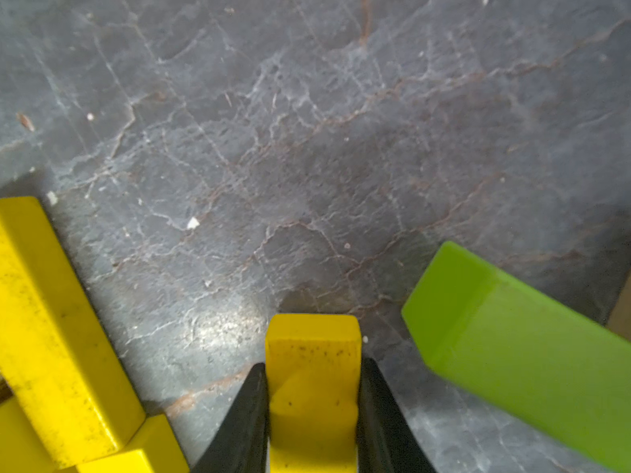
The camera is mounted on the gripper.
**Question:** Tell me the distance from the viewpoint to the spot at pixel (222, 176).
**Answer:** Somewhere near 3.6 in.

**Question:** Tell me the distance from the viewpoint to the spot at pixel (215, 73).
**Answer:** Somewhere near 3.3 in.

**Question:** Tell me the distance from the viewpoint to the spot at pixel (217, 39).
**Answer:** Somewhere near 3.3 in.

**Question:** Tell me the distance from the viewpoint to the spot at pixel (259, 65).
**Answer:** Somewhere near 3.3 in.

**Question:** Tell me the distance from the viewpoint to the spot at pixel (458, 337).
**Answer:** Somewhere near 2.6 in.

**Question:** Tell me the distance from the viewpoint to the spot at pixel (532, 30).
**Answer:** Somewhere near 3.1 in.

